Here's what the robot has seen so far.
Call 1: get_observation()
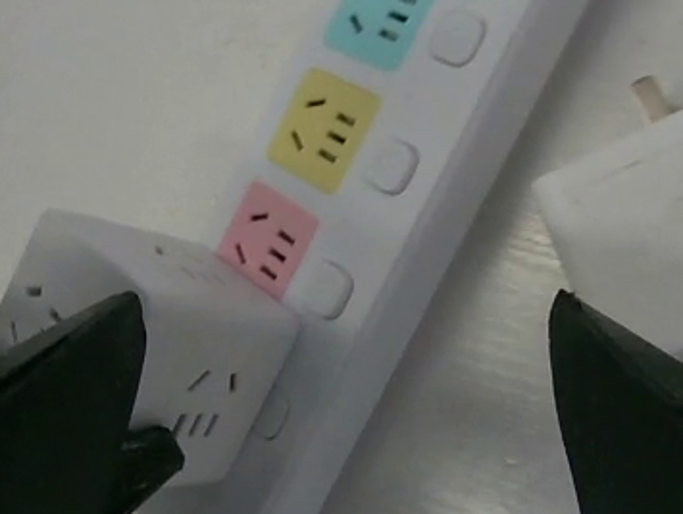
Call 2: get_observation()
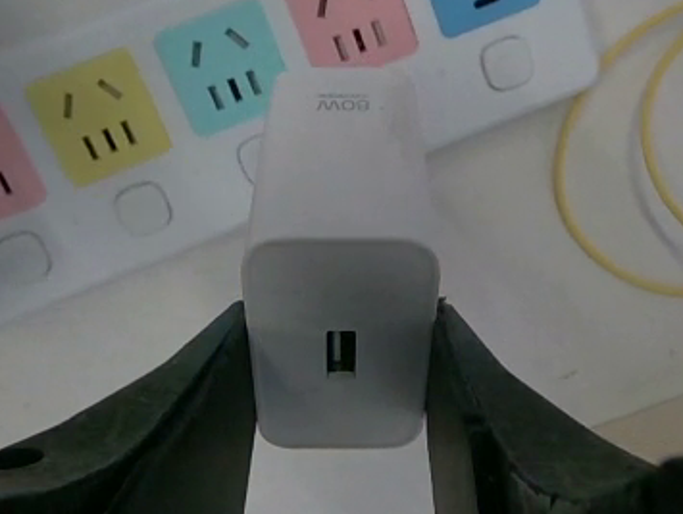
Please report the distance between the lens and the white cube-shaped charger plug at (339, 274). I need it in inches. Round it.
5 in.
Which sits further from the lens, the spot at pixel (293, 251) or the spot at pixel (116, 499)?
The spot at pixel (293, 251).
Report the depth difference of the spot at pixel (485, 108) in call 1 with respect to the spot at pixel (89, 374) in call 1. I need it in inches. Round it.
3 in.
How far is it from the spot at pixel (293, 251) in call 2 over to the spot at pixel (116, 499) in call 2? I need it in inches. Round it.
2 in.
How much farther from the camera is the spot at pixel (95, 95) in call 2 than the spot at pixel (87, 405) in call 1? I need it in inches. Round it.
4 in.
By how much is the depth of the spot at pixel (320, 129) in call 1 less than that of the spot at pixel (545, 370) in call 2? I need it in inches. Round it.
3 in.
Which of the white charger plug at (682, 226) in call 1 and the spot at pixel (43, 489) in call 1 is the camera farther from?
The white charger plug at (682, 226) in call 1.
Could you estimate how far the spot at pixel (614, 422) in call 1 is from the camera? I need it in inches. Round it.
4 in.
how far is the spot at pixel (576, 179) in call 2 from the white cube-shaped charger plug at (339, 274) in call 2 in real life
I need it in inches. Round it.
8 in.
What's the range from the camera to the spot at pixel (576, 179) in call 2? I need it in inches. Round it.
11 in.
